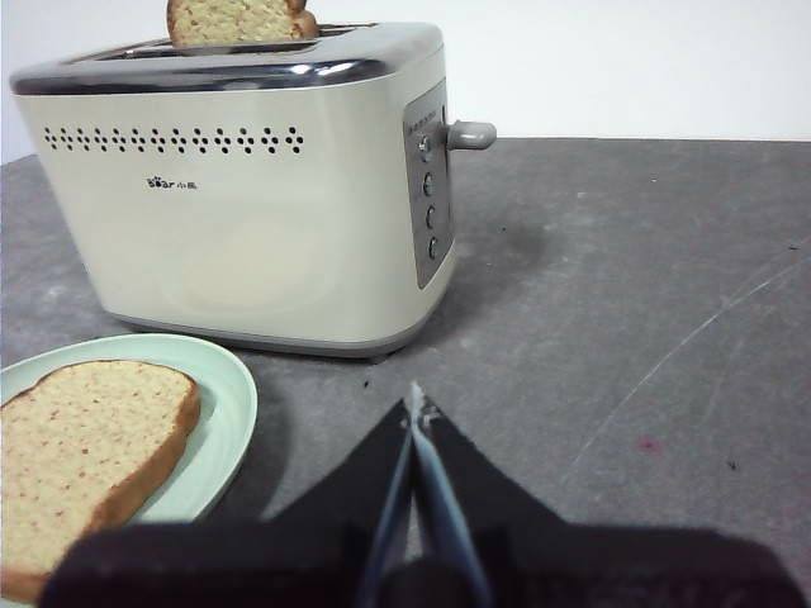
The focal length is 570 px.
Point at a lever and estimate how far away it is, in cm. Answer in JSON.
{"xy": [469, 133], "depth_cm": 34.8}
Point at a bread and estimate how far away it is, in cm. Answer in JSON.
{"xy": [81, 437], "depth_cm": 29.1}
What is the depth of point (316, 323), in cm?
33.9
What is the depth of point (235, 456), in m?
0.281
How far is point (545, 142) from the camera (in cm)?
72.4
